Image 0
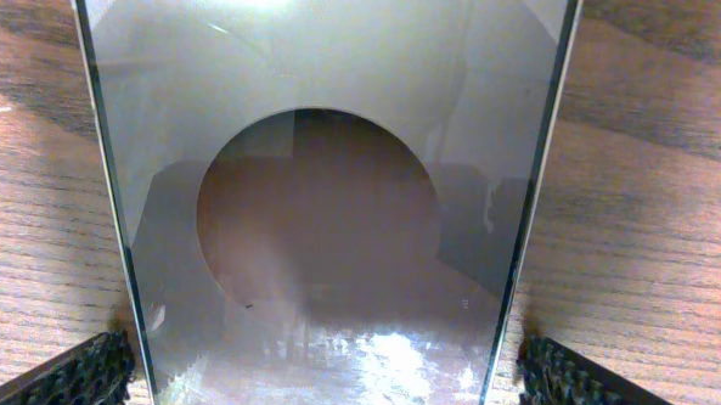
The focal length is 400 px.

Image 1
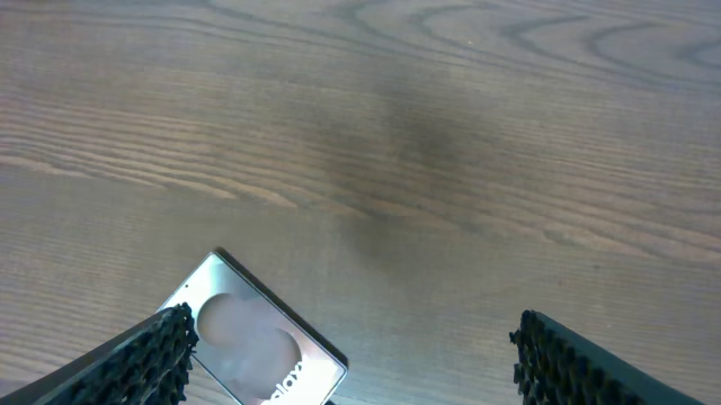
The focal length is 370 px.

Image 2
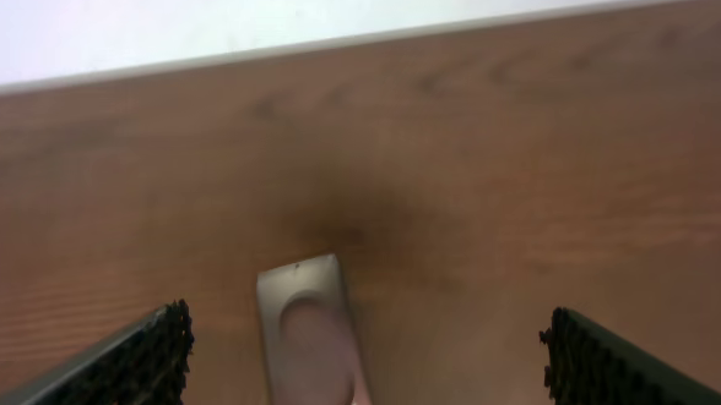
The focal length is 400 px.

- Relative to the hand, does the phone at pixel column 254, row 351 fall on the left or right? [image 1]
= left
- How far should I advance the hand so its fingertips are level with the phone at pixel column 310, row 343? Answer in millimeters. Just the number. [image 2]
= 172
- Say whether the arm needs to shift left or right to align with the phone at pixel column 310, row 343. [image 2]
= left
